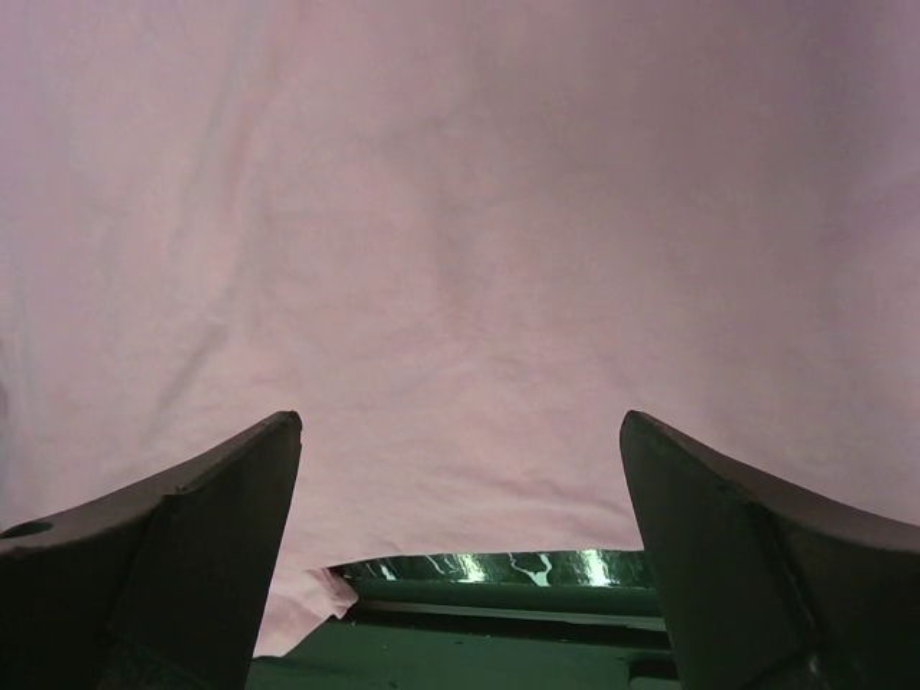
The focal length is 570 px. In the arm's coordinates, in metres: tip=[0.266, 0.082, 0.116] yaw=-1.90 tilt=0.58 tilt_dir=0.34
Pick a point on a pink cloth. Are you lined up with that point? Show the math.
Pink cloth: at (454, 230)
Going straight down, the gripper lands at: (555, 299)
Offset right in the image ~ -0.045 m
Offset up in the image ~ 0.026 m
Image right, in the arm's axes = (cos(yaw), sin(yaw)) = (cos(-1.90), sin(-1.90)) = (-0.323, -0.946)
Image up, in the arm's axes = (-sin(yaw), cos(yaw)) = (0.946, -0.323)
Move = offset right * image right + offset up * image up = -0.045 * (-0.323, -0.946) + 0.026 * (0.946, -0.323) = (0.039, 0.034) m
Goal = tip + move = (0.266, 0.082) + (0.039, 0.034) = (0.305, 0.116) m
Distance to move = sqrt(0.039**2 + 0.034**2) = 0.052 m
Lined up (within 0.02 m)? 0.052 >= 0.02, so no
